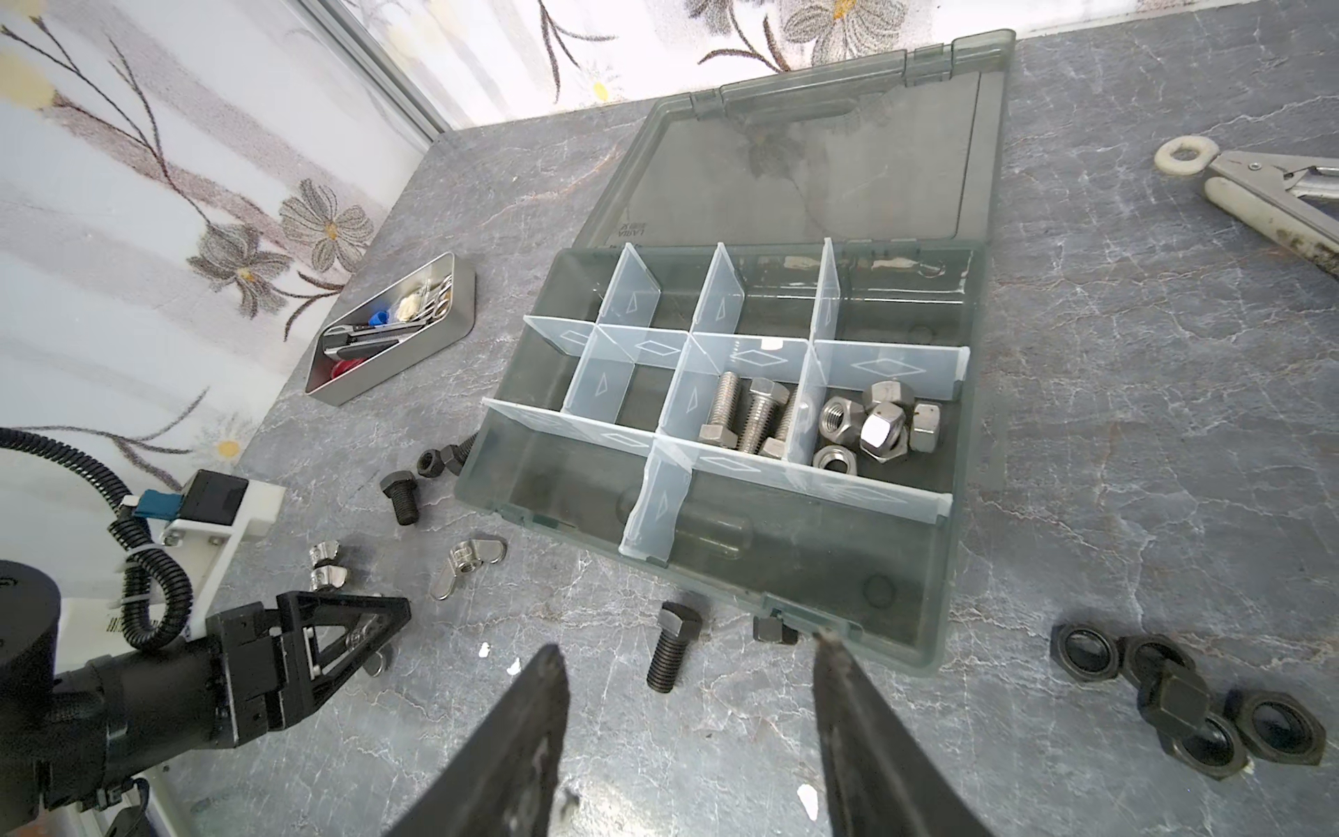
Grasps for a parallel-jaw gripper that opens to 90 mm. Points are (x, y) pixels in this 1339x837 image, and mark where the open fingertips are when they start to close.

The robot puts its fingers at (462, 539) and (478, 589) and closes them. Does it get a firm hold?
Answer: Yes

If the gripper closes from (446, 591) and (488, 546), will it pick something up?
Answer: No

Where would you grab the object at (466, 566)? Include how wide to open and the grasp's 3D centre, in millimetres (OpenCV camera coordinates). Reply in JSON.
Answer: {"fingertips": [[448, 539], [477, 613]], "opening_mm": 67, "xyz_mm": [-166, 120, 350]}

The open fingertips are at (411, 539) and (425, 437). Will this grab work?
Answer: No

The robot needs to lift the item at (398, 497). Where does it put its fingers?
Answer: [[388, 512], [427, 491]]

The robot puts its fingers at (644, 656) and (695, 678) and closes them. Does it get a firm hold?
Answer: Yes

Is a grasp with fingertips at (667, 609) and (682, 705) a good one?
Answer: No

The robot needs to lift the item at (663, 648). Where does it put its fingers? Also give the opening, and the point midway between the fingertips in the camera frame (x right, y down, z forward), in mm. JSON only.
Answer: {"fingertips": [[645, 636], [716, 659]], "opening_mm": 45, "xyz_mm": [-4, 129, 265]}

